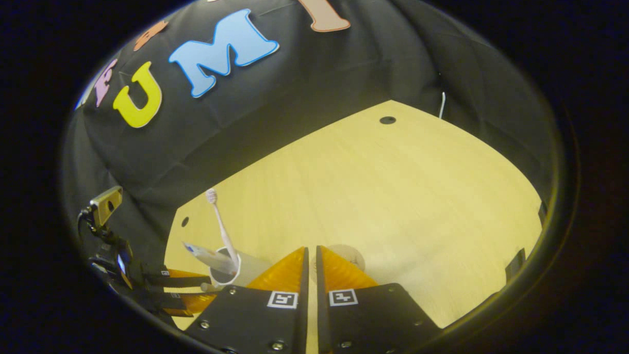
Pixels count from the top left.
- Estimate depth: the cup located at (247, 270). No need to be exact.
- ~7 inches
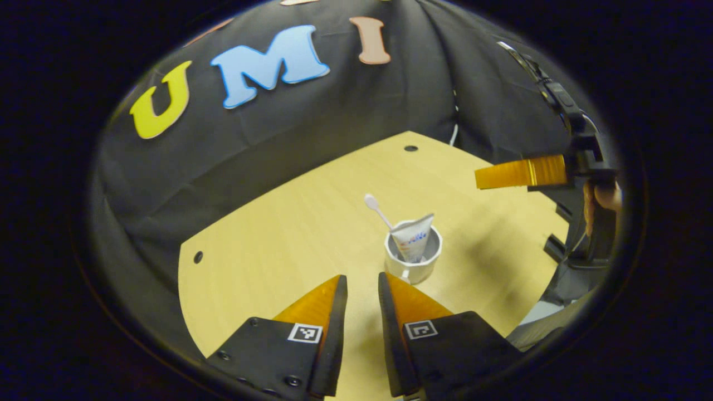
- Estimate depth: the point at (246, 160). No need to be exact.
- ~16 inches
